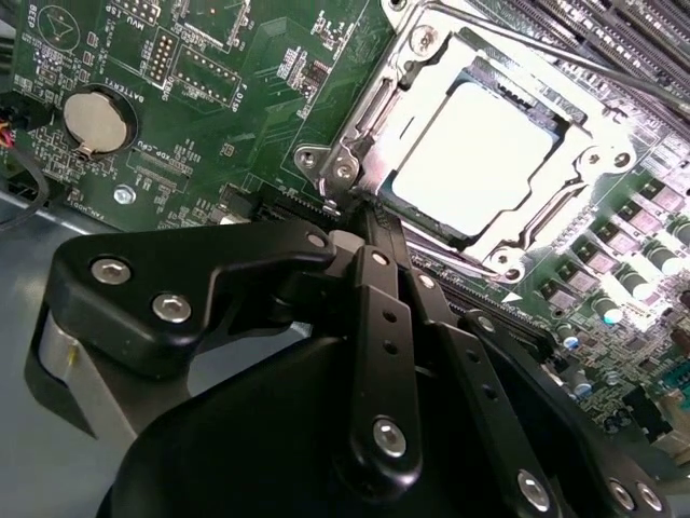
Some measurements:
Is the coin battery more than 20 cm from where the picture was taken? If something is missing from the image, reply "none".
No.
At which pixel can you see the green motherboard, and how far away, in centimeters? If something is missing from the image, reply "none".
(216, 66), 14 cm
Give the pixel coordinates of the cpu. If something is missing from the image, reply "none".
(474, 151)
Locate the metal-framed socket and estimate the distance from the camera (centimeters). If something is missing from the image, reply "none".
(588, 183), 15 cm
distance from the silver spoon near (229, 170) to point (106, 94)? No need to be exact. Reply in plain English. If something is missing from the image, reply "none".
none
